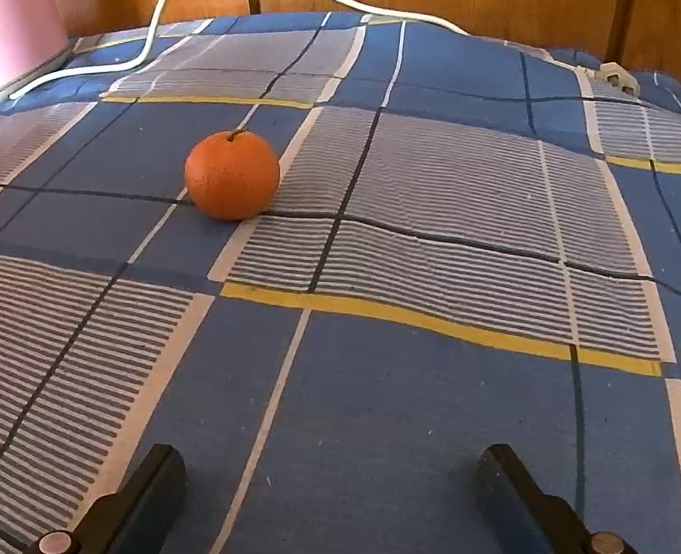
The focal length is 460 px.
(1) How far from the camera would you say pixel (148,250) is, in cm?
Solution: Close to 17.7 centimeters.
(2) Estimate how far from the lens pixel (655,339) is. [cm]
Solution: 14.3 centimeters, roughly.
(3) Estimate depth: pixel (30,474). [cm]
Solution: The camera is 10.4 centimeters from pixel (30,474).
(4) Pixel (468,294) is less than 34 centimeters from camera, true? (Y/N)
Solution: Y.
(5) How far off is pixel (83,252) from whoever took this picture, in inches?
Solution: Approximately 7.0 inches.
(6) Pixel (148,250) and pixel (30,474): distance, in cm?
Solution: Just about 10.1 centimeters.
